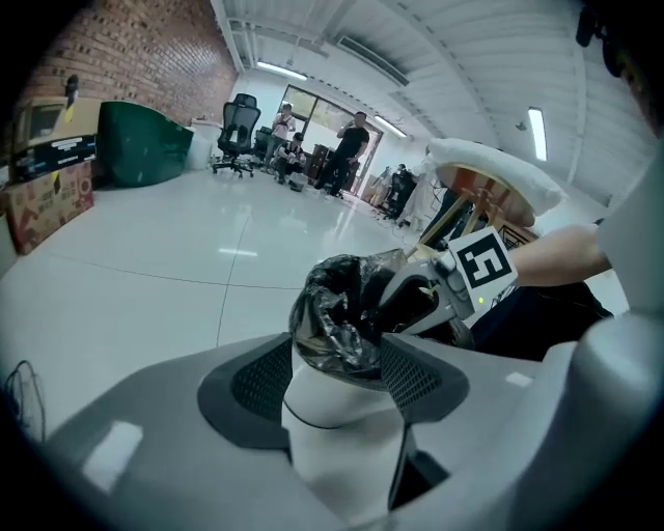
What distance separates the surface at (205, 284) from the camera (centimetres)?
The camera is 44 centimetres from the surface at (205, 284).
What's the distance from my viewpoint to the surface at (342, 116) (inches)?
Its depth is about 149 inches.
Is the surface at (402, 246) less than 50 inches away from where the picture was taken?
No.
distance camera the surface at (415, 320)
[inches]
Its depth is about 8 inches.
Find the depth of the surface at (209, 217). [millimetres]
Around 783 millimetres.
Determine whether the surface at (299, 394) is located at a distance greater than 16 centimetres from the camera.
Yes.
